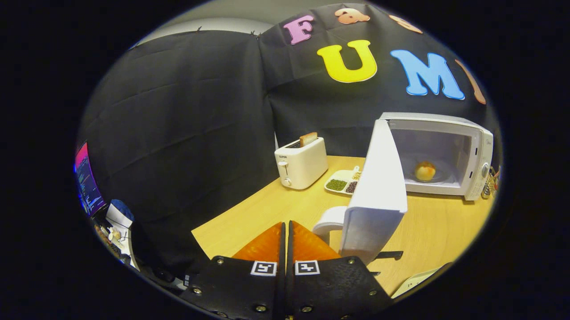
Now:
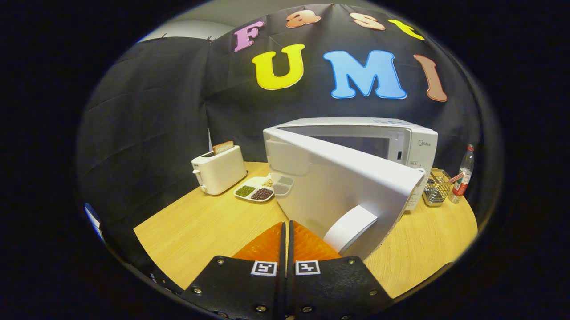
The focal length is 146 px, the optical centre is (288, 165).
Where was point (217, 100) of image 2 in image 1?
[283, 92]
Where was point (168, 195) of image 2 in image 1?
[228, 189]
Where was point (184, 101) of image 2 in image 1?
[246, 92]
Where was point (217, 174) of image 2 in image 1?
[306, 166]
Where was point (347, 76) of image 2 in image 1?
[417, 74]
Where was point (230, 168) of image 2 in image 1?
[316, 160]
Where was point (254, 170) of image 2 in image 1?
[333, 163]
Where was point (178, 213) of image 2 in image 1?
[254, 210]
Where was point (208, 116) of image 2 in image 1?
[273, 109]
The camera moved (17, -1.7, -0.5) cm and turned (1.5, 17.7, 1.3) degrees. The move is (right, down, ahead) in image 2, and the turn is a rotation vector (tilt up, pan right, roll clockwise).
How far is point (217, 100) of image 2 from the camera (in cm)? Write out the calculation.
Same point in image 1: (283, 92)
Lens distortion: too large to triangulate
Depth ≈ 76.7 cm
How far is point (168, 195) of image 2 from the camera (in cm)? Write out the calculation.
Same point in image 1: (228, 189)
Lens distortion: too large to triangulate
Depth ≈ 64.1 cm
